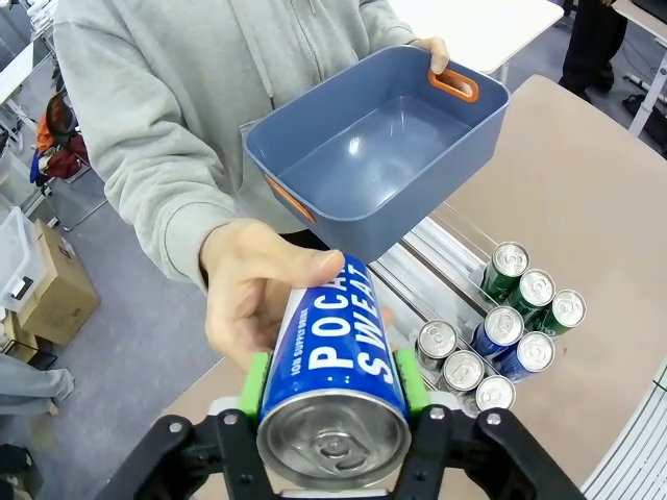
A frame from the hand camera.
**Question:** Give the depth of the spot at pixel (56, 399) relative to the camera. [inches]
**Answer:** 62.1 in.

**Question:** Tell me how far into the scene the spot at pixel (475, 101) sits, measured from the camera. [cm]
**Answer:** 43.5 cm, roughly.

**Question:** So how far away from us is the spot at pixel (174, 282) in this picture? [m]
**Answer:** The depth is 1.759 m.

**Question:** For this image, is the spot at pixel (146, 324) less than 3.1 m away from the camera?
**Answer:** Yes

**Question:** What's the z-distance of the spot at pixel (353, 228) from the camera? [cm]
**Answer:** Roughly 33.1 cm.

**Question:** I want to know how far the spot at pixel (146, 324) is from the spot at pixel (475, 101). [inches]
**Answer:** Approximately 69.7 in.

